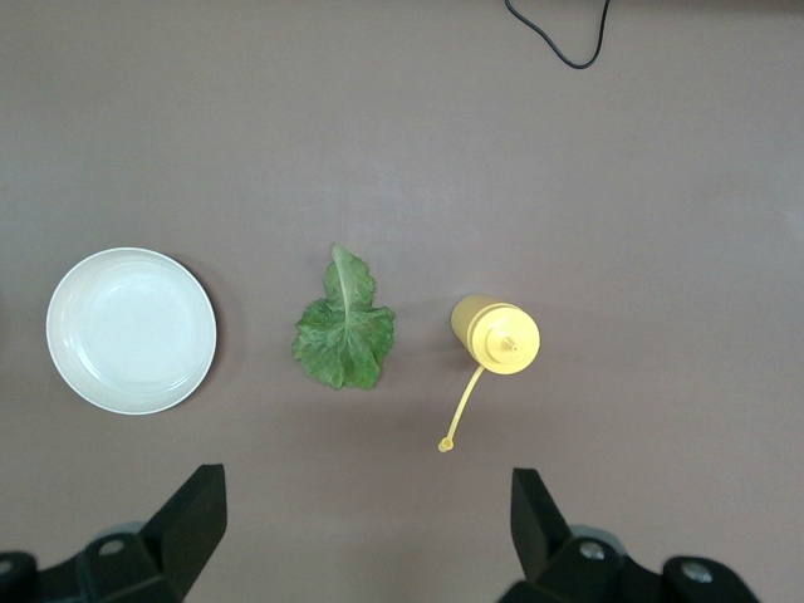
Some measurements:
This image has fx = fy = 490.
If this photo were printed on thin paper and held up to a light, would the yellow squeeze bottle at 495,329 look to the right or left of the green lettuce leaf when seen from the back? Answer in JSON. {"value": "left"}
With left and right reversed by mistake, which of the green lettuce leaf or the yellow squeeze bottle at 495,329 would be picked as 'the one on the left'? Answer in JSON. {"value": "the yellow squeeze bottle"}
Would pulling the cream-white plate at 132,332 to the left bring it closer to the centre of the photo? Answer in JSON. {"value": "no"}
